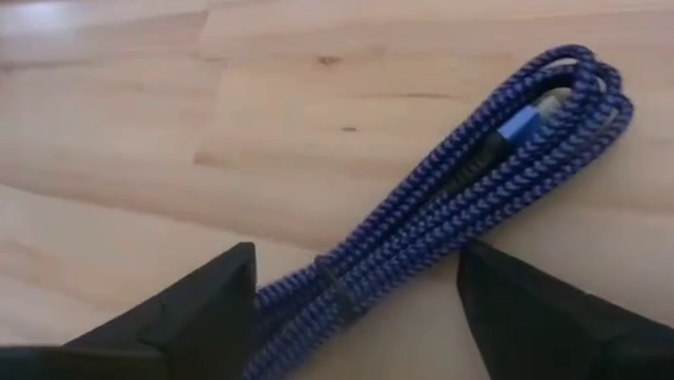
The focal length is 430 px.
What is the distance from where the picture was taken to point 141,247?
0.156m

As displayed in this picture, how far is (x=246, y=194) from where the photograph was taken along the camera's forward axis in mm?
145

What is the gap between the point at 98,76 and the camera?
199mm

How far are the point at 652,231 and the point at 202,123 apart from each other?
14.4 centimetres

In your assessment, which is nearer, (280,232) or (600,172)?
(600,172)

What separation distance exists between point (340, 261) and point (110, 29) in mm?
179

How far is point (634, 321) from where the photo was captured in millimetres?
68

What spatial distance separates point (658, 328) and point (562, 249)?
0.038 m

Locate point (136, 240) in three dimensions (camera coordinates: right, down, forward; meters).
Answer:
(-0.076, 0.019, 0.158)

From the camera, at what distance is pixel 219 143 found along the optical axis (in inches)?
6.15

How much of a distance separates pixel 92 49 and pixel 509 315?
22.3cm

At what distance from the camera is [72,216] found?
0.578 ft

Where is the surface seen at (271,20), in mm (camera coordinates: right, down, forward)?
(-26, -67, 165)

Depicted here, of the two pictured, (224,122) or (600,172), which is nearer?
(600,172)

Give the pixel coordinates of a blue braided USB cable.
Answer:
(456, 210)

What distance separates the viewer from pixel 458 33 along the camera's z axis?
132mm

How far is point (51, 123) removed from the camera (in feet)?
0.665

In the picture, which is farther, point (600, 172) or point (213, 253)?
point (213, 253)
